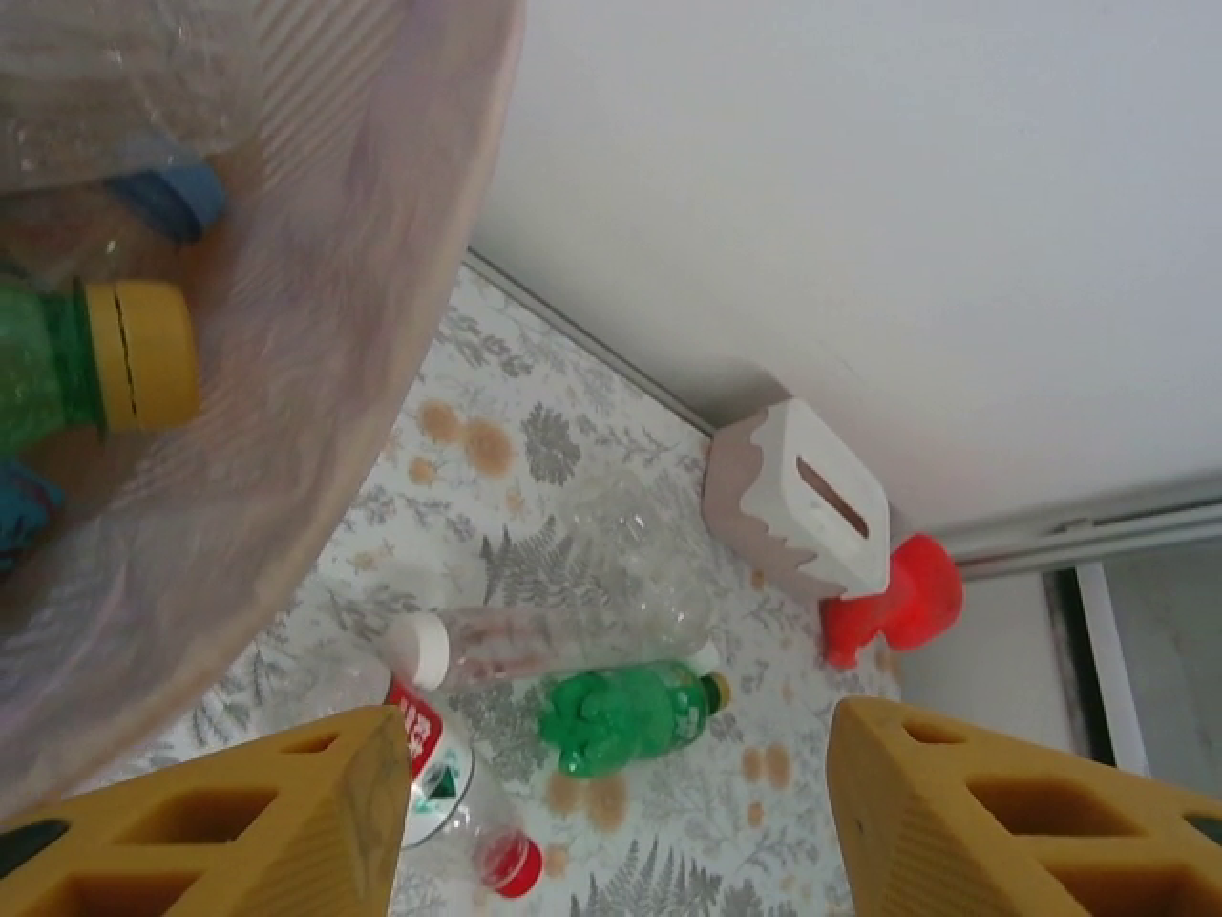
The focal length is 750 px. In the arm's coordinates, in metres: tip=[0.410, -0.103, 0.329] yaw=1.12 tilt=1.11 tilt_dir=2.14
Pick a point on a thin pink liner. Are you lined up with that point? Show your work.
Thin pink liner: at (363, 287)
Going straight down, the gripper lands at: (44, 784)
Offset right in the picture ≈ -0.030 m (as if seen from straight overhead; perspective puts the point's pixel right of the landing spot)
Offset up in the picture ≈ 0.067 m
Picture right, in the arm's axes = (cos(yaw), sin(yaw)) = (cos(1.12), sin(1.12)) = (0.436, 0.900)
Picture up, in the arm's axes = (-sin(yaw), cos(yaw)) = (-0.900, 0.436)
Move = offset right × picture right + offset up × picture up = -0.030 × (0.436, 0.900) + 0.067 × (-0.900, 0.436) = (-0.073, 0.002) m
New position = tip + move = (0.410, -0.103) + (-0.073, 0.002) = (0.337, -0.101) m
Distance to move = √((-0.073)² + 0.002²) = 0.073 m
Lined up (within 0.02 m)? 0.073 ≥ 0.02, so no
